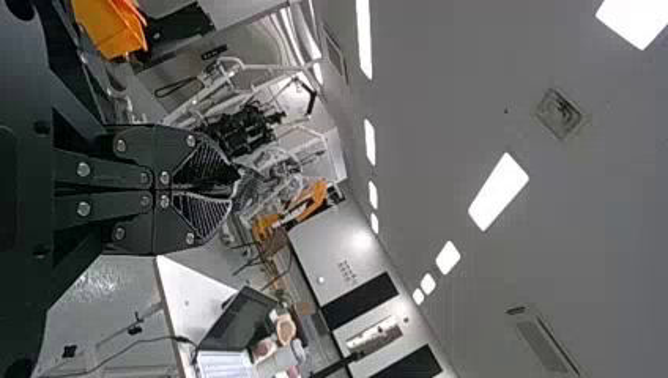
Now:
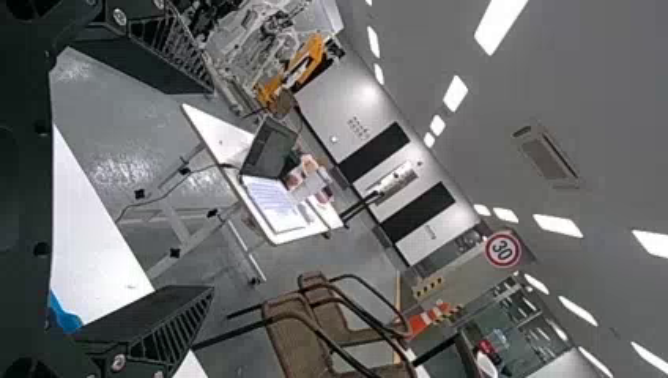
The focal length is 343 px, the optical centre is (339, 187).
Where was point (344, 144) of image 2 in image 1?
[330, 286]
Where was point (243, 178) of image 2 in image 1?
[198, 356]
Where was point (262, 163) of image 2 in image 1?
[228, 334]
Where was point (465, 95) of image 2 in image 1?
[458, 261]
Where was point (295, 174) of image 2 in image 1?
[265, 343]
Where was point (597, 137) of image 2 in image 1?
[599, 336]
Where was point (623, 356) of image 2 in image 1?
out of view
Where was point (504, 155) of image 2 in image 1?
[497, 330]
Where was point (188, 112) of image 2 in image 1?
[160, 266]
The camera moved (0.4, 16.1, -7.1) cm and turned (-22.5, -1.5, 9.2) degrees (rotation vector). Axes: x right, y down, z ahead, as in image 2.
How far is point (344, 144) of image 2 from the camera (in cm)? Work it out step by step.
In image 1: (330, 286)
Lens distortion: small
With the camera's turn undone = (330, 286) rotated by (22.5, 1.5, -9.2) degrees = (344, 149)
Shift in y = 149 − 144 = 5 px, too small to triangulate
Estimated depth ≈ 898.8 cm
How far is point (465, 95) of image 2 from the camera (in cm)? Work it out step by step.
In image 1: (458, 261)
Lens distortion: small
With the camera's turn undone = (458, 261) rotated by (22.5, 1.5, -9.2) degrees = (468, 104)
Shift in y = 104 − 95 = 9 px, too small to triangulate
Estimated depth ≈ 496.6 cm
